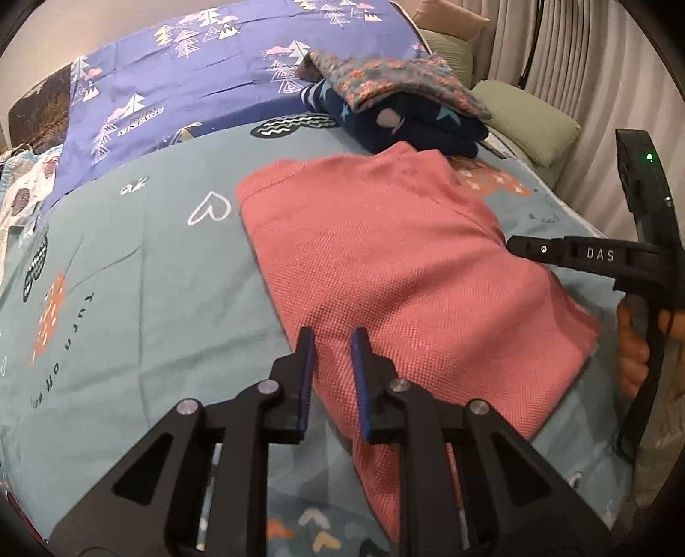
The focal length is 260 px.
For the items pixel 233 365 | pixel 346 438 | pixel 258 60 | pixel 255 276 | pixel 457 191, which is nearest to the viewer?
pixel 346 438

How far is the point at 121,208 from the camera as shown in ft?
0.76

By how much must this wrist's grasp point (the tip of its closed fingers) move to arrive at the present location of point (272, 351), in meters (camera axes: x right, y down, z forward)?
(-0.032, 0.011, 0.009)

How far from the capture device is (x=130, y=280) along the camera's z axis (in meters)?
0.17

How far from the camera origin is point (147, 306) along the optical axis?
153mm

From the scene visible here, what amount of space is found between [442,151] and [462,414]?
0.33m

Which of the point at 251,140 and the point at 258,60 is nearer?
the point at 251,140

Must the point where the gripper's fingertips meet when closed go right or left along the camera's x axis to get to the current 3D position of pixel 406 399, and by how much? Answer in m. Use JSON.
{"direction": "right", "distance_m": 0.023}

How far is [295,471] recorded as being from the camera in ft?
0.32

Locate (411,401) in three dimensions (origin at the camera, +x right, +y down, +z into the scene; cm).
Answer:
(2.4, 3.9, 6.9)

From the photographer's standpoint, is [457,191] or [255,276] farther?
[457,191]

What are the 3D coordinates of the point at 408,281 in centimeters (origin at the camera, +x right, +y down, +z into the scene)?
(4.1, 0.6, 13.5)

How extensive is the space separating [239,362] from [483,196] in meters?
0.28

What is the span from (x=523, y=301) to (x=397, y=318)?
0.285ft

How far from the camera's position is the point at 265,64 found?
613 millimetres

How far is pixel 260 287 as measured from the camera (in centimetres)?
16.8

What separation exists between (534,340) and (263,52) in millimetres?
976

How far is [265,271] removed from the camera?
16.0 centimetres

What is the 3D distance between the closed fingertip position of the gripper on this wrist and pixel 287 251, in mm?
60

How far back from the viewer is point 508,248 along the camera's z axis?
183 mm

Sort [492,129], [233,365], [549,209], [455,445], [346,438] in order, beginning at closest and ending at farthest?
1. [455,445]
2. [346,438]
3. [233,365]
4. [549,209]
5. [492,129]

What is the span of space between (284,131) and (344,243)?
0.882 ft

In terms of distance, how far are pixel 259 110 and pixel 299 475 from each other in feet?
2.21

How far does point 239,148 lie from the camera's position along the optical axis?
302mm

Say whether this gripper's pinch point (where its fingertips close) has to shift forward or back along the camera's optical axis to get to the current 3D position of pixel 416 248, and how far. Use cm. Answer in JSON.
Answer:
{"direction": "forward", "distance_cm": 2.4}

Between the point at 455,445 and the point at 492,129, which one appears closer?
the point at 455,445

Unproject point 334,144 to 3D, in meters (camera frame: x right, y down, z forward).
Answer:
(0.004, -0.159, 0.307)
